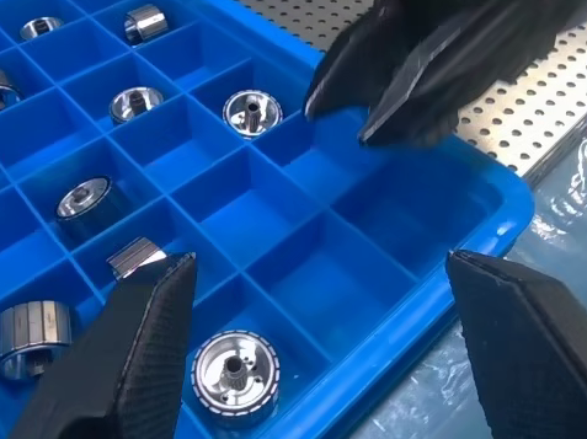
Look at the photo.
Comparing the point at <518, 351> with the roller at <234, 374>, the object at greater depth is the roller at <234, 374>.
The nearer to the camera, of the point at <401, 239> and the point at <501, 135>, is the point at <401, 239>.
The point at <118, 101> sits 11.3 in from the camera.
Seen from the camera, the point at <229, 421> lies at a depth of 7.3 in.
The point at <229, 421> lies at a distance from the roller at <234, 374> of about 0.7 in.
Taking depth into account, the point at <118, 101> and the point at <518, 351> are 10.6 in apart.
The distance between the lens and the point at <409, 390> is 8.2 in.
